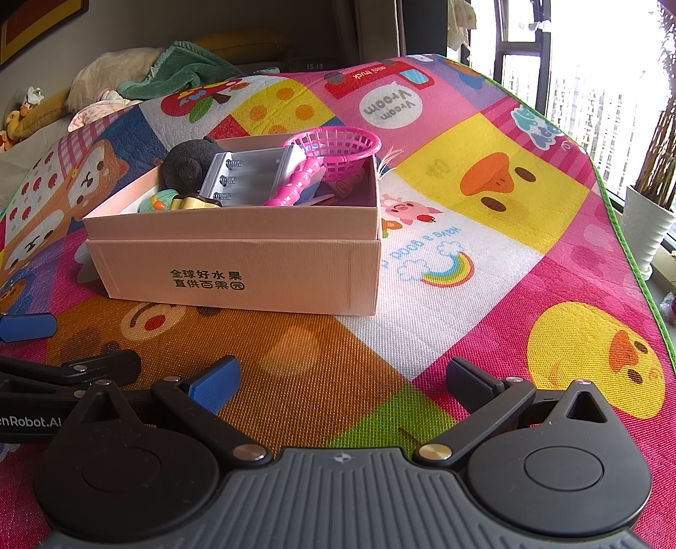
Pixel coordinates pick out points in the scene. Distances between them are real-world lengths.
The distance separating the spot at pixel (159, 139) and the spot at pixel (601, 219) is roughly 60.2 cm.
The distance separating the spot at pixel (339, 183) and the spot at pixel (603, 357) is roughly 22.7 cm.
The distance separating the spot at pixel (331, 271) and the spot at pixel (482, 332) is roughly 9.9 cm.
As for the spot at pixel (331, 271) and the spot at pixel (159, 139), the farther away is the spot at pixel (159, 139).
